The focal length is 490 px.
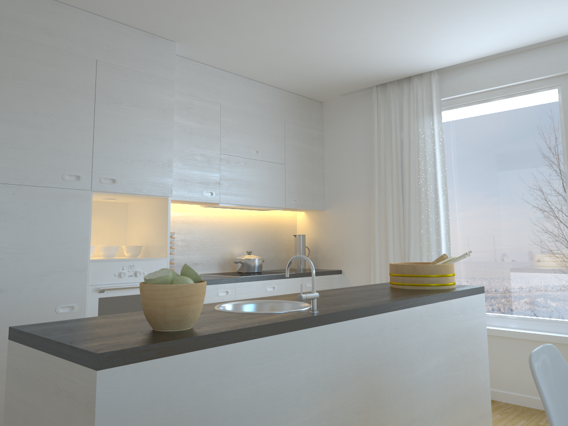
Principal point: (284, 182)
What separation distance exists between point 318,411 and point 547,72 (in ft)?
10.5

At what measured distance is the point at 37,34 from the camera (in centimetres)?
291

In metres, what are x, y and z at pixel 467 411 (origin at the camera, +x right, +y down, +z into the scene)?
(0.97, 1.21, 2.60)

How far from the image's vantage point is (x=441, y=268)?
2762mm

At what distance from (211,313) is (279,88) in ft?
10.6

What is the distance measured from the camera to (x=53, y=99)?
2947 mm

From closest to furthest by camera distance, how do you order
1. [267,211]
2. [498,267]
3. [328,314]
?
1. [328,314]
2. [498,267]
3. [267,211]

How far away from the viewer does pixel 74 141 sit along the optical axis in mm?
3014

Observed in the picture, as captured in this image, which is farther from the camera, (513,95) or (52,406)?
(513,95)

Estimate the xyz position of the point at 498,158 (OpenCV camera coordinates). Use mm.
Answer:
(1757, -194, 4024)

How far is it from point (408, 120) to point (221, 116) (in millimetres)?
1682

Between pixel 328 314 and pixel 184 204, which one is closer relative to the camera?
pixel 328 314

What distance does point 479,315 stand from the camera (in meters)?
2.83

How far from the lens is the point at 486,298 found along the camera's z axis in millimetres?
3993

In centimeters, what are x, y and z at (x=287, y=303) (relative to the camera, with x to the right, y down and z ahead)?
(2, 54, 219)

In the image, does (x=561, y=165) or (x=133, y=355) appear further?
(x=561, y=165)

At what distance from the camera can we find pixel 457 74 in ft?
13.9

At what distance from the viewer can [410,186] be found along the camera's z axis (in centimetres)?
433

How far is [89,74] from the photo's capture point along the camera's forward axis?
3.13 metres

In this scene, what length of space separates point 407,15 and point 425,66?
1.02 meters

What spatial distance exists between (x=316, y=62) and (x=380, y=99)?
2.99 ft

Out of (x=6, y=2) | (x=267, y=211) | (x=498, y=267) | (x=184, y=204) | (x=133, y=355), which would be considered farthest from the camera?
(x=267, y=211)

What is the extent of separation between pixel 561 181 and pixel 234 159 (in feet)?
8.45
